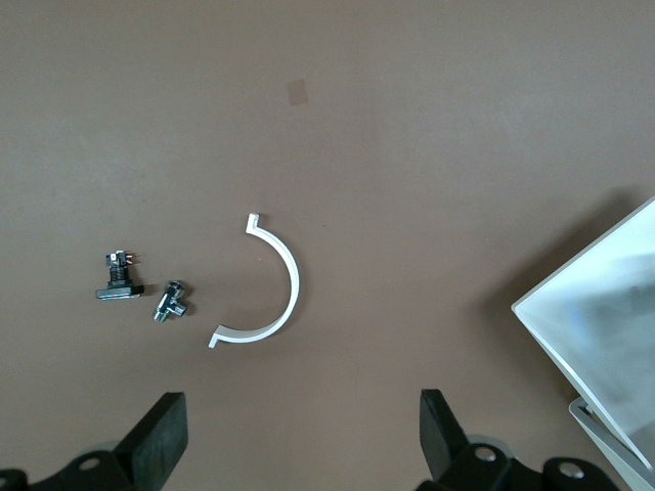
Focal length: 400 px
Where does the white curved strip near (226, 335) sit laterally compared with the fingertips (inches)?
Left by 5.3 in

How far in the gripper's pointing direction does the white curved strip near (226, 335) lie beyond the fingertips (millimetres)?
378 mm

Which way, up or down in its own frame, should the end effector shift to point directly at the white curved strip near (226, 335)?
Down

